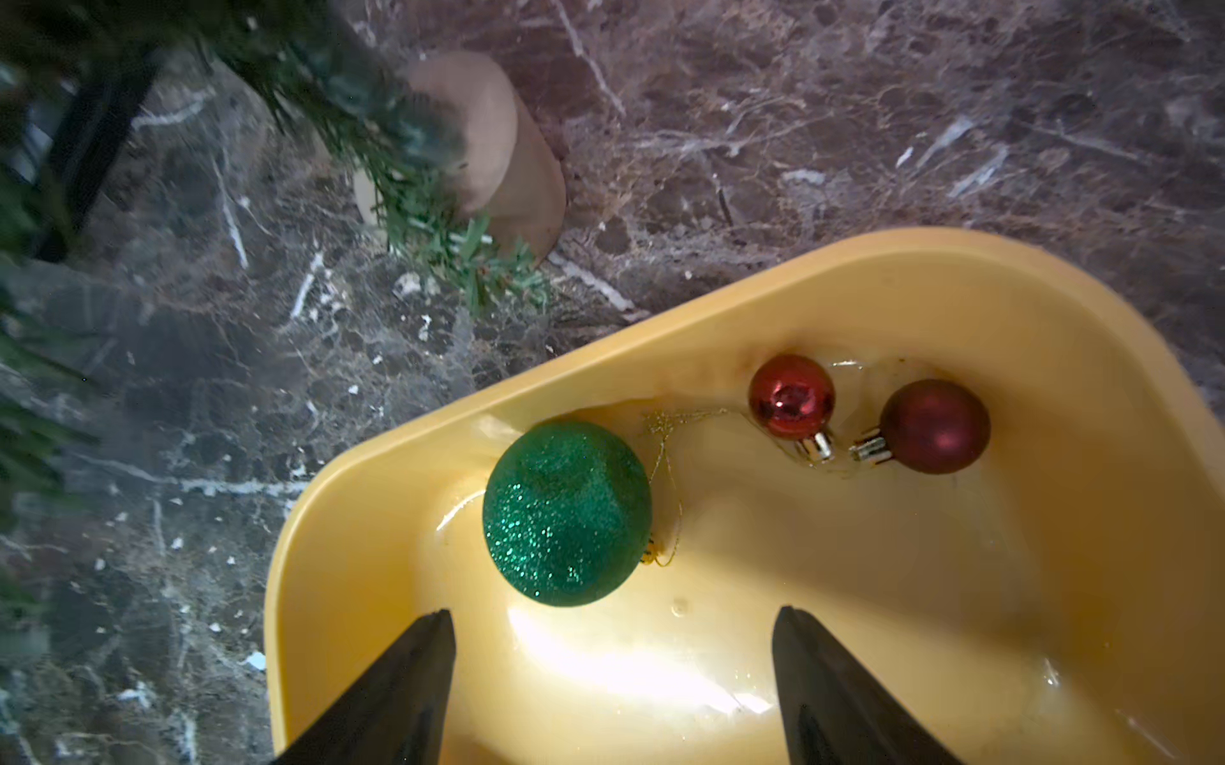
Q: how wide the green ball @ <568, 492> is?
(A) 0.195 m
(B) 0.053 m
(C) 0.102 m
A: (B)
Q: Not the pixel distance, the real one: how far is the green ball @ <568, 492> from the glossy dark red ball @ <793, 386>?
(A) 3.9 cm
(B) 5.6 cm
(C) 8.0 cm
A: (C)
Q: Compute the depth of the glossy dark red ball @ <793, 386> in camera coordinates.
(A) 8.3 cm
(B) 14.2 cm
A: (B)
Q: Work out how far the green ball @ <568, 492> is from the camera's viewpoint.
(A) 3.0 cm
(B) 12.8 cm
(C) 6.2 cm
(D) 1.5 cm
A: (B)
